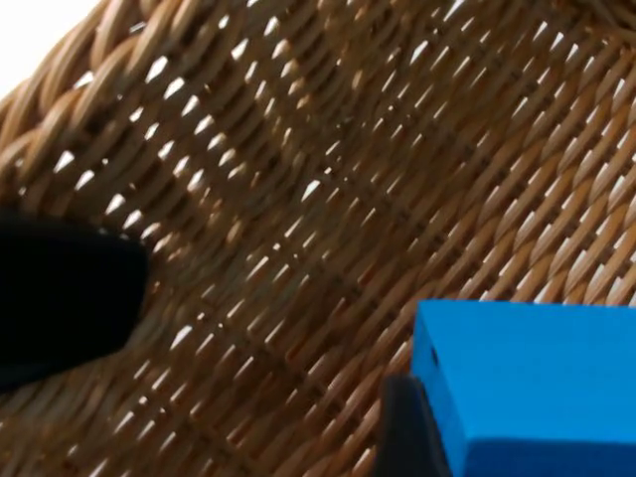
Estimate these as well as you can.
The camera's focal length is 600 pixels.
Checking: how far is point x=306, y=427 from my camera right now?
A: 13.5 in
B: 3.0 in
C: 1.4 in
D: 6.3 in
D
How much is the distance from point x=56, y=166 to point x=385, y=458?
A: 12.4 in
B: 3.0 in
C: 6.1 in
B
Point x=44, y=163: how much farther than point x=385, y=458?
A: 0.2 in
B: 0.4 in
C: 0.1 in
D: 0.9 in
D
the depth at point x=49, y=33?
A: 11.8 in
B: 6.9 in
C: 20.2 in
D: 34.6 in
A
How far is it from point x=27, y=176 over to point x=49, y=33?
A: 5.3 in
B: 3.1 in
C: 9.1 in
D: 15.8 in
C
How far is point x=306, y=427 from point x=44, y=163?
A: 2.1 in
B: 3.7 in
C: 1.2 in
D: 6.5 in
B
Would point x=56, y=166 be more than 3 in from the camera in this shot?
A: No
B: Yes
B
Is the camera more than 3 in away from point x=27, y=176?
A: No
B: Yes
B
